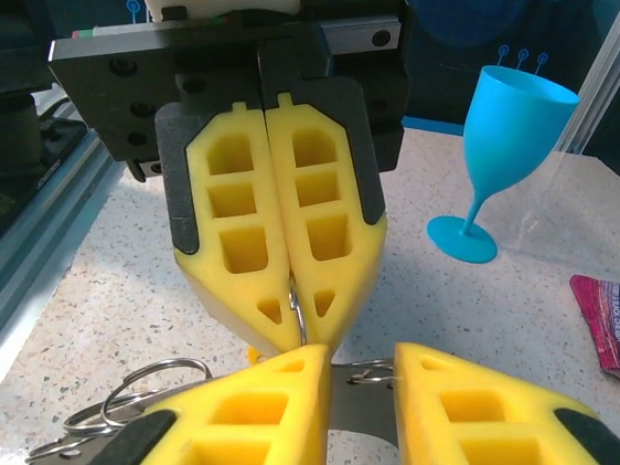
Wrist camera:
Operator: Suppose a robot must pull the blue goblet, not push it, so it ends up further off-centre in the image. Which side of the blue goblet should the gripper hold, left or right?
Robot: Right.
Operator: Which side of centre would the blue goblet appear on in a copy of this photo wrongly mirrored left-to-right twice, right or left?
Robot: Right.
